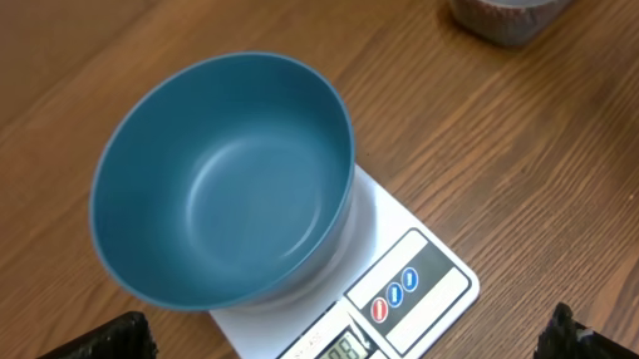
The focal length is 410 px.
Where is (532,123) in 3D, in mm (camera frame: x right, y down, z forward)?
(168, -44, 309)

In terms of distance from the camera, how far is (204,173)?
0.318 meters

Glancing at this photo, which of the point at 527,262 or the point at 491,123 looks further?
the point at 491,123

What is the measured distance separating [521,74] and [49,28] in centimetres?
47.4

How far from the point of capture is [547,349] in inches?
3.61

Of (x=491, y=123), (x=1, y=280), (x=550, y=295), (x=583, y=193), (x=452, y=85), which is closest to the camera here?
(x=550, y=295)

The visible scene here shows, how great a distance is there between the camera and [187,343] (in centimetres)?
31.0

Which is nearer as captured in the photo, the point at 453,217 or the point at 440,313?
the point at 440,313

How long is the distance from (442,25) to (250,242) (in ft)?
0.860

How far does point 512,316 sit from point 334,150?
16.2 cm

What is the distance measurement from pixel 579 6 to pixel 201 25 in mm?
378

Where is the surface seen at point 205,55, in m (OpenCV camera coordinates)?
(-0.118, -0.129, 0.442)

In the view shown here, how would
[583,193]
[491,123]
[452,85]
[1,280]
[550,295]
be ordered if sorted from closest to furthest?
[550,295] → [583,193] → [491,123] → [452,85] → [1,280]

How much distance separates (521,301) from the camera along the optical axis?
10.14 inches

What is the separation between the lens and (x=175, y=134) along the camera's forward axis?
304mm

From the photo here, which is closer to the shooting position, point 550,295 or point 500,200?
point 550,295

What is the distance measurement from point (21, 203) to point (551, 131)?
0.489 meters

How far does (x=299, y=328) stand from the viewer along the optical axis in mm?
271

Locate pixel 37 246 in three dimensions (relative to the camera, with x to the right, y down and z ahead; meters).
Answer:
(-0.258, 0.062, 0.392)

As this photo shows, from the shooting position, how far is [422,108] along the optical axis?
343mm

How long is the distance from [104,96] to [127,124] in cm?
20.9

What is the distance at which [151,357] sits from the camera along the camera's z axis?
0.326 ft

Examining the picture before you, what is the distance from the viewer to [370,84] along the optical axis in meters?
0.368
